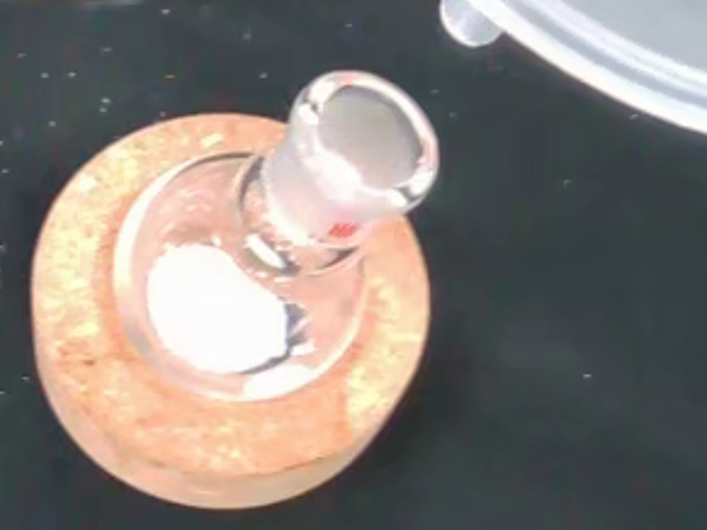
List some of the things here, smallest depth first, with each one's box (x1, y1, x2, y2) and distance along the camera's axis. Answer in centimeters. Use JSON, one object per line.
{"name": "round cork ring", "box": [32, 114, 430, 511], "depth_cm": 28.3}
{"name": "white powder", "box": [148, 243, 289, 374], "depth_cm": 28.3}
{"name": "clear glass flask", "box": [114, 73, 440, 401], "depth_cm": 28.4}

